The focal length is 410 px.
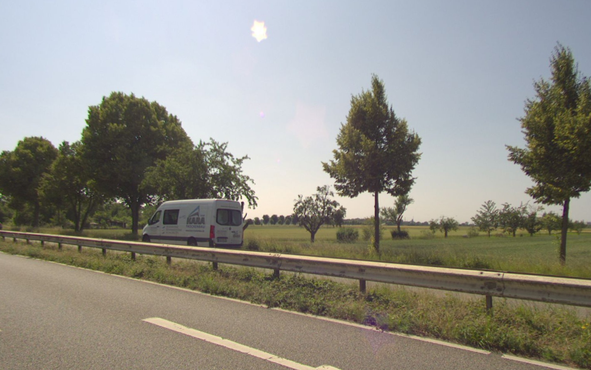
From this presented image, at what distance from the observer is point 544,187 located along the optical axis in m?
19.0

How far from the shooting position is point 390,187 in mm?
24996

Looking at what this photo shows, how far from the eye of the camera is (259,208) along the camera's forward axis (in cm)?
1889

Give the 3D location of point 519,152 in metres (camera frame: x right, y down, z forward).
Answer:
(9.64, -1.36, 17.91)

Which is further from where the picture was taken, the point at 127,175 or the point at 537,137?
the point at 127,175

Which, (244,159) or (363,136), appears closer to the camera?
(363,136)

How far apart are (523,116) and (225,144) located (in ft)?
70.3

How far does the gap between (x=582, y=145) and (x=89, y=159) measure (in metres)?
36.1

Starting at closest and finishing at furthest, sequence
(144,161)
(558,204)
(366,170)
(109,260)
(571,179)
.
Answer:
(109,260) → (571,179) → (558,204) → (366,170) → (144,161)

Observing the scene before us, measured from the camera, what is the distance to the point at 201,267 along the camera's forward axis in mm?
9964

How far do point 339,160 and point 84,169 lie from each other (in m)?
24.8

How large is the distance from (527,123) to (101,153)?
33.6 m

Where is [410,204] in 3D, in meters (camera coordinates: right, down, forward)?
(16.76, 2.78, 60.48)

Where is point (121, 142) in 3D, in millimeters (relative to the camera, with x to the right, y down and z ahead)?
(-15741, -3752, 37495)

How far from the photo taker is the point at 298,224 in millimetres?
45819

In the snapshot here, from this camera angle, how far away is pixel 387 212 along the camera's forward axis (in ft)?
194

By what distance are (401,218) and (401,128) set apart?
3678 centimetres

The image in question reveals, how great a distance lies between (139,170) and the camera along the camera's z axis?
37.3 metres

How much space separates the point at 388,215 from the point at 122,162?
3695 centimetres

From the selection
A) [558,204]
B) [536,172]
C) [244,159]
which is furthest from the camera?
[244,159]

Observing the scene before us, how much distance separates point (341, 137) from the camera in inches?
1004

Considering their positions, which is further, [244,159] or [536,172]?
[244,159]

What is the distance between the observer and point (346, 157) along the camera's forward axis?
75.8ft
